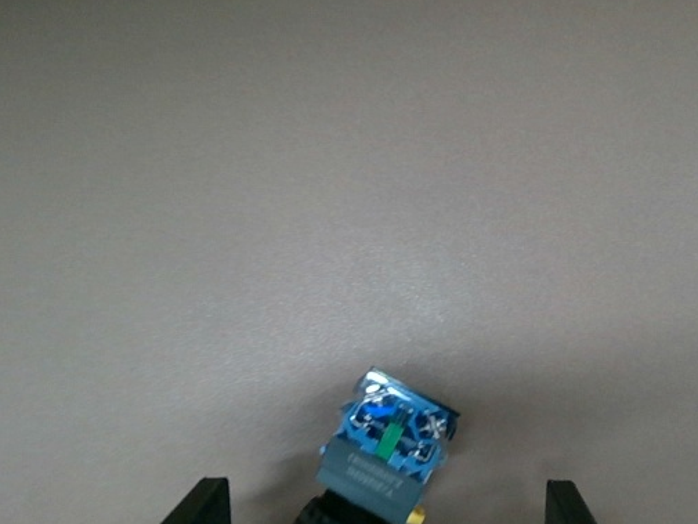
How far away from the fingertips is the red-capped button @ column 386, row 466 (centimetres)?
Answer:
About 0.8 centimetres
